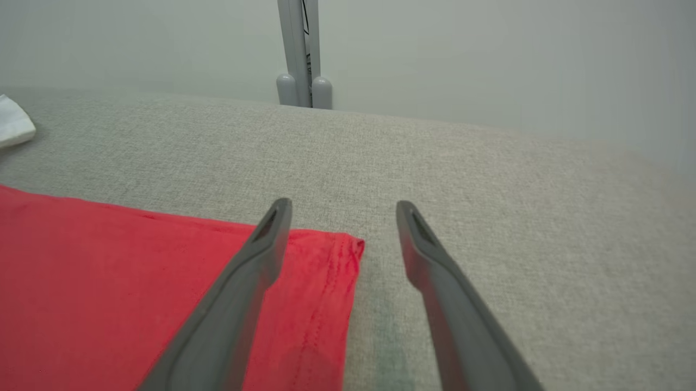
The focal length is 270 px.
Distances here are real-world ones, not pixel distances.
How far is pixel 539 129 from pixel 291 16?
1.637 feet

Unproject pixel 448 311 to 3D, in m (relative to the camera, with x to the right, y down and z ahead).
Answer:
(0.026, 0.030, 0.066)

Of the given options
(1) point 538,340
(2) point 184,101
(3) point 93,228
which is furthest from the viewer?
(2) point 184,101

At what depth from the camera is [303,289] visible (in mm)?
127

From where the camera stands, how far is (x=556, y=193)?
7.43 inches

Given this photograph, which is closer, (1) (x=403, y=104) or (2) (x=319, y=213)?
(2) (x=319, y=213)

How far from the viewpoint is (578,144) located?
9.48 inches

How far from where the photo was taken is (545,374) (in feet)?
0.381

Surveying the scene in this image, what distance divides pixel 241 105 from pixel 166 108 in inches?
2.63

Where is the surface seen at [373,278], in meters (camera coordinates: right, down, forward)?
(0.014, 0.046, 0.140)

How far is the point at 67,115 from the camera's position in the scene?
0.230m

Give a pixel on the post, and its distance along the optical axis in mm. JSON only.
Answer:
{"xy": [302, 65], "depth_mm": 494}

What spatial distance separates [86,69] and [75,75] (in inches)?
1.69

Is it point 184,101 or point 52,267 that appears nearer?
point 52,267

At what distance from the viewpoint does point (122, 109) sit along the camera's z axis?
239mm

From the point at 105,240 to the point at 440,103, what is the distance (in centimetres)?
51.9

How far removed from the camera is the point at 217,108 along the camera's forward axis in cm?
24.6

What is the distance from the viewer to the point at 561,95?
451mm
